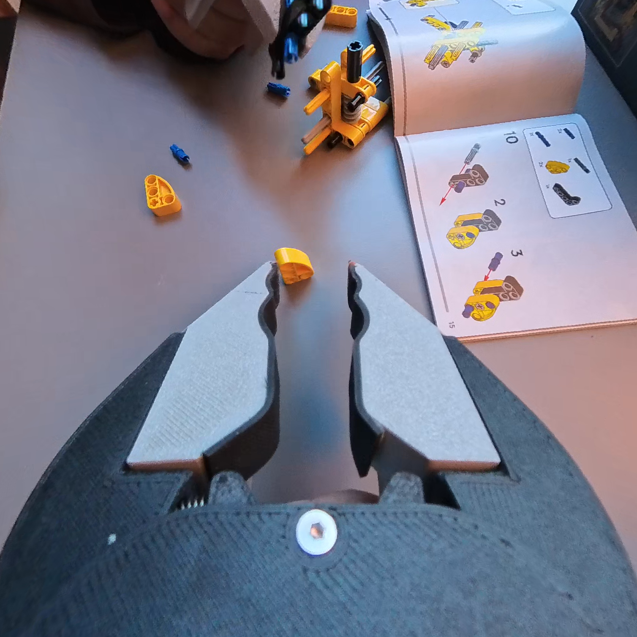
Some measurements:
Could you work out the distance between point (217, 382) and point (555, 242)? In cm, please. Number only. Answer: 17.1
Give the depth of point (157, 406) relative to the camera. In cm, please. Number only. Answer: 7.4
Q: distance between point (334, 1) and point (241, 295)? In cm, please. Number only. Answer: 25.1
